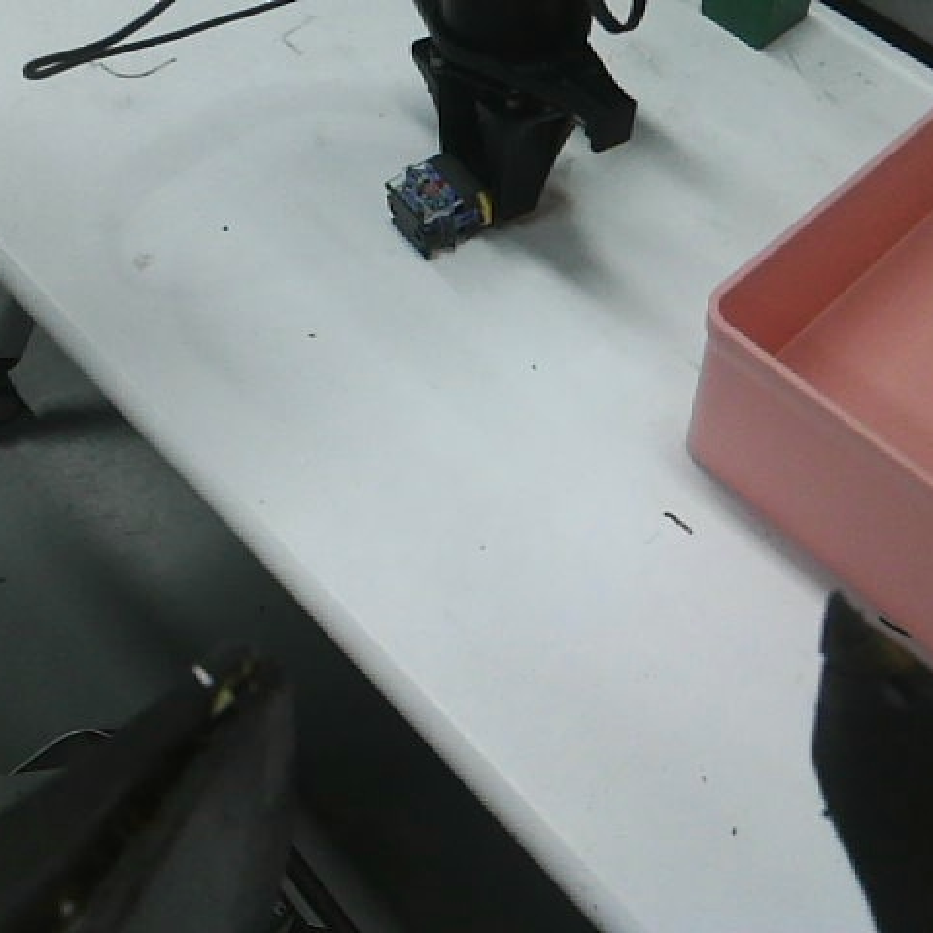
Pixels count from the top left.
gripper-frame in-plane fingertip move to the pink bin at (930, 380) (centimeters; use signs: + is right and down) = 18.5, 6.1
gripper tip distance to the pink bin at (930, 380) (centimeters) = 39.4
